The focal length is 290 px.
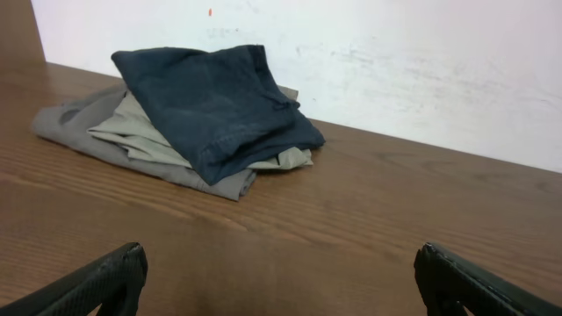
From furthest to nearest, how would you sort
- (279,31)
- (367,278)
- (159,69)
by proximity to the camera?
1. (279,31)
2. (159,69)
3. (367,278)

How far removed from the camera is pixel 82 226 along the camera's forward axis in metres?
0.281

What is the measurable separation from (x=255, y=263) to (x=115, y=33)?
1.742 ft

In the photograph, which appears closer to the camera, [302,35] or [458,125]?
[302,35]

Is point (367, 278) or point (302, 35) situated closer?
point (367, 278)

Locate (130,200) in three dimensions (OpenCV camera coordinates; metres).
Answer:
(-0.173, 0.047, 0.321)

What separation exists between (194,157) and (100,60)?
422 millimetres

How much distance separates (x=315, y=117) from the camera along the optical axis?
1.971 feet

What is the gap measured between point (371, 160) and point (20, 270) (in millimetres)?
475

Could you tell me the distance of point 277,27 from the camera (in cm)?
51.2

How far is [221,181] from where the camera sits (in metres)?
0.345

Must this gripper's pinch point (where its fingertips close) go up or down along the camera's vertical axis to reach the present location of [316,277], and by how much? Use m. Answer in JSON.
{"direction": "down", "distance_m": 0.085}

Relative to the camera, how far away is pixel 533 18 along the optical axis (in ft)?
1.533

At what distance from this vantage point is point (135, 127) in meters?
0.372

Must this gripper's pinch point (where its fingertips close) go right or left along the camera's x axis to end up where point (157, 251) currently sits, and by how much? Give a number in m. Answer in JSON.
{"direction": "left", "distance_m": 0.120}

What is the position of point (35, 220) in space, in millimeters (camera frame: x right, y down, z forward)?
(-243, 61, 276)

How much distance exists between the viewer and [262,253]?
29.7 centimetres

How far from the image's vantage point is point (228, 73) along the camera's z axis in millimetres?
480

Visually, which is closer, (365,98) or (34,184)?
(34,184)

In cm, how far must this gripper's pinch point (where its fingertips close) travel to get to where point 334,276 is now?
21.8

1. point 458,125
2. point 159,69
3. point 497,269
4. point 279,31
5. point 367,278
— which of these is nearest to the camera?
point 367,278

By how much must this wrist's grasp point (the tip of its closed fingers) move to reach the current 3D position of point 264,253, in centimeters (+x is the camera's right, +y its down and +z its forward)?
(-1.8, 6.4, 20.2)

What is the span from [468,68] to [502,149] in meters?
0.205

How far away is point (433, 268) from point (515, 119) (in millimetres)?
636

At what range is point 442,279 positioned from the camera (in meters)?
0.082

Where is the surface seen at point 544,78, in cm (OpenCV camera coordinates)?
(47.5, -14.6, 51.2)

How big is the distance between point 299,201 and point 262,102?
0.172 meters
